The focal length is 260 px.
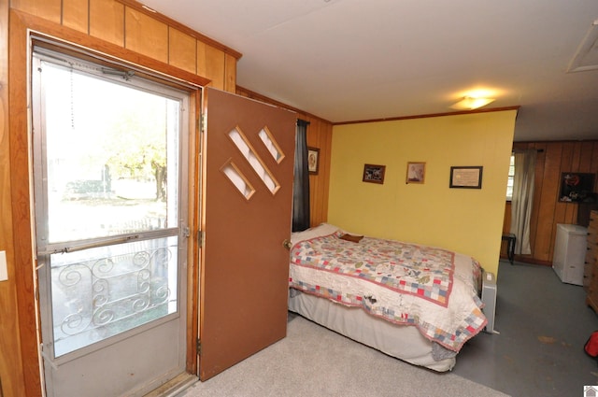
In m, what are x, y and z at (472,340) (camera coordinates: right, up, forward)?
(1.66, -1.36, 2.53)

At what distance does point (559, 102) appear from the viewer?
9.03 ft

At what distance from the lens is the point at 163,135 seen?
70.7 inches

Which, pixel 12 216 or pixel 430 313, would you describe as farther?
pixel 430 313

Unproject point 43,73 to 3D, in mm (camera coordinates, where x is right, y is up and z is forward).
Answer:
(-1217, 596, 1256)

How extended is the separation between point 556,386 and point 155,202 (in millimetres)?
3203

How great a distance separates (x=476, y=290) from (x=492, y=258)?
776 millimetres

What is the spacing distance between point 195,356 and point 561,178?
6.54 metres

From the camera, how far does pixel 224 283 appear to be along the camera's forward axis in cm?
195

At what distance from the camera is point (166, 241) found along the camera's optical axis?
1849 mm

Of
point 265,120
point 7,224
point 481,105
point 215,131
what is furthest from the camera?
point 481,105

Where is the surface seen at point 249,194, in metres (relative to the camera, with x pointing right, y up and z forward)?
(-0.38, 0.03, 2.05)

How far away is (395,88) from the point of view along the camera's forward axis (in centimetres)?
258

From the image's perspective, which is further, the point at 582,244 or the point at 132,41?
the point at 582,244

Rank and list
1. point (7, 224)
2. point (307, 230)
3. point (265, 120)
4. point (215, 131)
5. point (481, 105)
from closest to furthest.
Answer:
1. point (7, 224)
2. point (215, 131)
3. point (265, 120)
4. point (481, 105)
5. point (307, 230)

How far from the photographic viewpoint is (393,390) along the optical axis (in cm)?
189

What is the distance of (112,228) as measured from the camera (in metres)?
1.59

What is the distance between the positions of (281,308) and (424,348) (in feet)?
4.02

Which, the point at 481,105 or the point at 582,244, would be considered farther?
the point at 582,244

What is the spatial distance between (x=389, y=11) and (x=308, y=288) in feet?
7.68

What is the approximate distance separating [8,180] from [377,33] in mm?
2016

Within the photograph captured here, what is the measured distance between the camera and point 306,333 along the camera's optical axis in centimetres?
258

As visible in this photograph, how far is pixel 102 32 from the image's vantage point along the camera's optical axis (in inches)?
52.6
